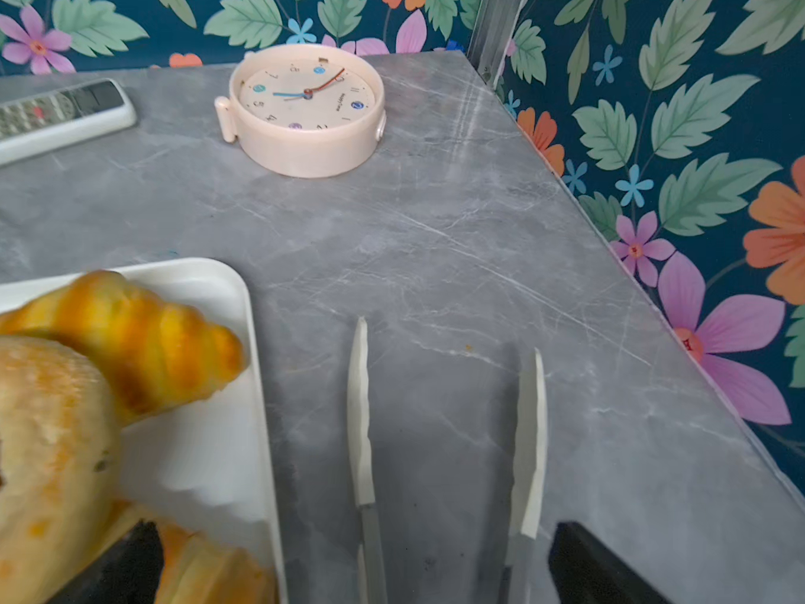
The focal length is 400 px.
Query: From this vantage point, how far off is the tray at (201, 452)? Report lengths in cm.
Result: 19.8 cm
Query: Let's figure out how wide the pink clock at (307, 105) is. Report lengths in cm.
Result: 13.1 cm
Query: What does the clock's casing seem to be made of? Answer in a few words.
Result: Pale pink plastic
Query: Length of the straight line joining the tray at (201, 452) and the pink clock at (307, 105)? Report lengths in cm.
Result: 25.2 cm
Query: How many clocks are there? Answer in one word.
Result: One
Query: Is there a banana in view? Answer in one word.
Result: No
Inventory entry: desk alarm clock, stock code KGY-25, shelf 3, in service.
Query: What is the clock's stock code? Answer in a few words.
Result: KGY-25
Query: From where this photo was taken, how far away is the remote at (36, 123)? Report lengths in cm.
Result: 30.4 cm
